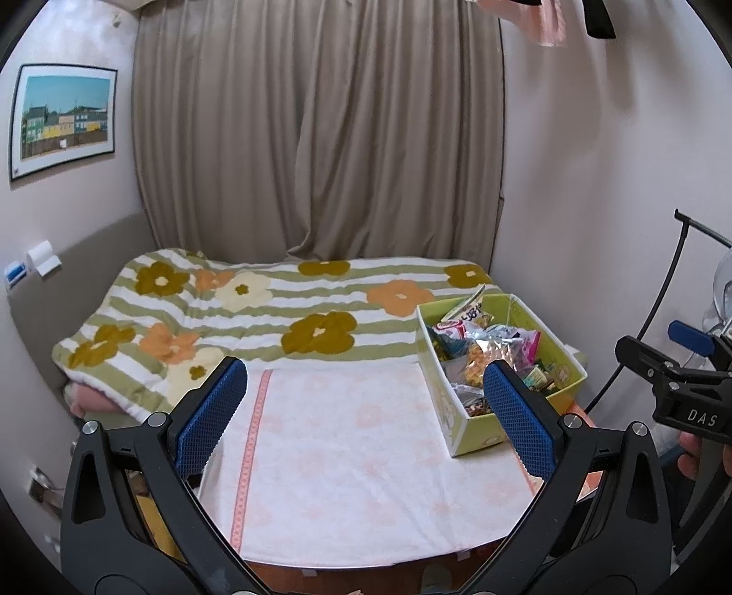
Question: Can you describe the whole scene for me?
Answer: It is a bedroom with a bed covered by a pale sheet and a striped quilt with big flowers, in front of closed curtains. An open yellow-green box full of packets sits on the right side of the bed, and a framed picture hangs on the left wall. Two black gripper fingers with blue pads reach in from the bottom.

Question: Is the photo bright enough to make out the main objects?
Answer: Yes, the room is evenly lit and the main objects are easy to see.

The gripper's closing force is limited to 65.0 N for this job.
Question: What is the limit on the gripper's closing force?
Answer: 65.0 N

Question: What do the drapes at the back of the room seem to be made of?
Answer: They seem to be made of heavy woven fabric.

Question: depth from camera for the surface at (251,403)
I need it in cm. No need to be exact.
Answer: 49 centimeters

